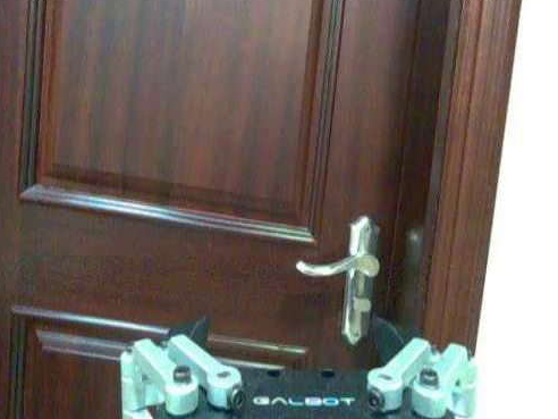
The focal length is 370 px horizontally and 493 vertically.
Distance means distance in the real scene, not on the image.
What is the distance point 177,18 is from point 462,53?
0.39 m

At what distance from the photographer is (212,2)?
1.759 ft

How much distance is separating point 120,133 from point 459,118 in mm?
463

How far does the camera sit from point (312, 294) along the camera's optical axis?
569mm

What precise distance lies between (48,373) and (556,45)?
2.580 feet

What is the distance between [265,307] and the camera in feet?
1.86

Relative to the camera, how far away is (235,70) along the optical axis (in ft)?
1.79

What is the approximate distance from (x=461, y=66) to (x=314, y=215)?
244mm

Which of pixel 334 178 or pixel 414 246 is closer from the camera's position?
pixel 414 246

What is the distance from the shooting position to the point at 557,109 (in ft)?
1.56

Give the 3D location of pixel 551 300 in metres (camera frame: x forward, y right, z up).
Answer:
(0.492, 0.361, -0.090)

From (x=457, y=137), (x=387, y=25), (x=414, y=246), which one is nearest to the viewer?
(x=457, y=137)

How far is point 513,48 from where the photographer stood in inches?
17.37

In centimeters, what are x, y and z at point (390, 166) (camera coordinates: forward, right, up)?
(56.3, 17.0, 4.9)

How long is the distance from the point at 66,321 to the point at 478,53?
631mm

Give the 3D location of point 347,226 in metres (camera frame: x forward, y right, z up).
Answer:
(0.567, 0.105, -0.019)

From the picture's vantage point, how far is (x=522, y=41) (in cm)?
46.7

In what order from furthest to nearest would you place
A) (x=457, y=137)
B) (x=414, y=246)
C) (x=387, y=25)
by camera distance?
1. (x=387, y=25)
2. (x=414, y=246)
3. (x=457, y=137)

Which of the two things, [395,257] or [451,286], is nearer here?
[451,286]

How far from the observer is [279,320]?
22.43 inches

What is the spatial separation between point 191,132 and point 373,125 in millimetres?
274

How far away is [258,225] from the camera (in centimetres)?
55.9

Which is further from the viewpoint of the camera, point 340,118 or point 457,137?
point 340,118
